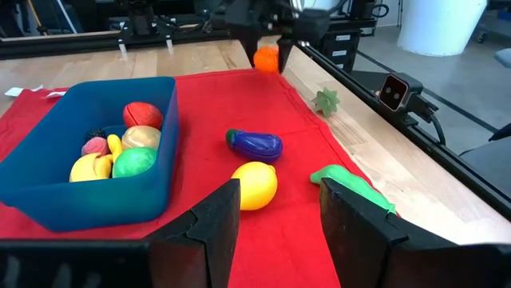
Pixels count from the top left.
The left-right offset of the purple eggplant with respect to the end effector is 13 millimeters to the left.
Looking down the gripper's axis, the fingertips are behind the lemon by 109 millimeters.
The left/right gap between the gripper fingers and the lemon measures 14 millimeters to the left.
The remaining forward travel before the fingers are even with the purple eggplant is 178 millimeters.
